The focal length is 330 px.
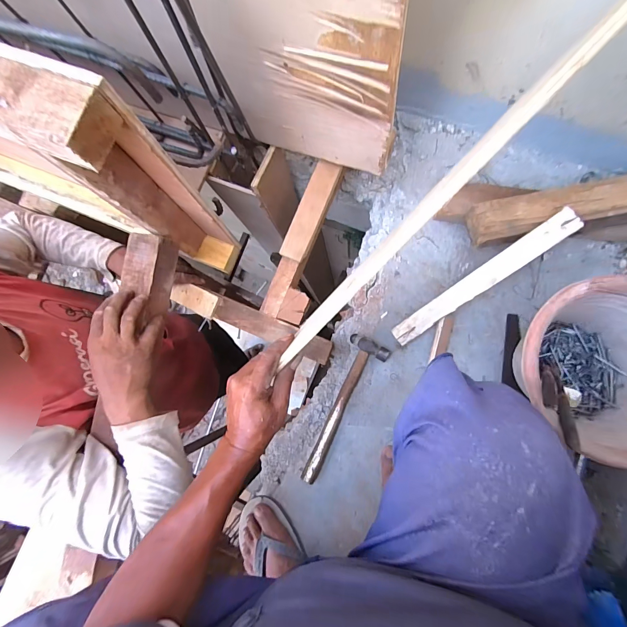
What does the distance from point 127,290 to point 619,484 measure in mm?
882

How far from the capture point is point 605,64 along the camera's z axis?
1.526 ft

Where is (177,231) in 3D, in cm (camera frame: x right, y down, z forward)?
(-22.9, -13.8, 55.1)

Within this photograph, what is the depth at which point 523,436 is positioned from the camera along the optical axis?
0.27 meters

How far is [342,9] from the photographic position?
0.34 metres

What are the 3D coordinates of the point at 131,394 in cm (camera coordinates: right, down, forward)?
(-26.3, 11.7, 47.2)

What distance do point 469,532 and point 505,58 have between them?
2.107 ft

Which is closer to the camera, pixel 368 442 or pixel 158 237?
pixel 158 237

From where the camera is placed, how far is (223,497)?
0.37 metres

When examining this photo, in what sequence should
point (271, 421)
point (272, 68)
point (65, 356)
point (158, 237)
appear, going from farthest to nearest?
1. point (65, 356)
2. point (158, 237)
3. point (272, 68)
4. point (271, 421)

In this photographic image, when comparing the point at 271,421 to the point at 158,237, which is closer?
the point at 271,421

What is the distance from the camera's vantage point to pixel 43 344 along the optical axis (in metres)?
0.52

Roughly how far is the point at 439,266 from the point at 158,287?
0.51m

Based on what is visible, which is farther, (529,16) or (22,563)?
(22,563)

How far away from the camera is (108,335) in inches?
18.21

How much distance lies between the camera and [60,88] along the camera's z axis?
0.905ft

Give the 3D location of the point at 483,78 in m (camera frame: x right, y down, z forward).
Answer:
(0.281, -0.388, 0.539)

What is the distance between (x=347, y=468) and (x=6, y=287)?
680mm

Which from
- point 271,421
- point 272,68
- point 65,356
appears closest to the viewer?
point 271,421

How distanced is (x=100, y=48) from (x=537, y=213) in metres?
0.61

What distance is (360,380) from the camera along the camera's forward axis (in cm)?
63.6

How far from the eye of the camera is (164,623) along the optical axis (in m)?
0.30

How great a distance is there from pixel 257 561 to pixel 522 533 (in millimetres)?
486
